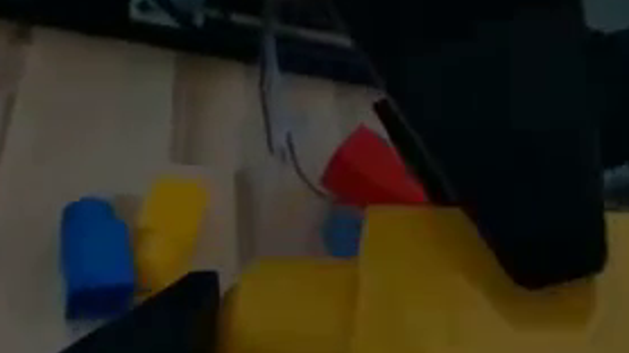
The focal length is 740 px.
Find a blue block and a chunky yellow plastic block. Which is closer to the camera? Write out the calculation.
Blue block: at (98, 274), depth ≈ 35.2 cm
Chunky yellow plastic block: at (175, 204), depth ≈ 39.5 cm
Compare the depths: 35.2 < 39.5
Answer: blue block
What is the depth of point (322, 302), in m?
0.09
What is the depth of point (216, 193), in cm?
44.7
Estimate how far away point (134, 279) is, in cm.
36.4
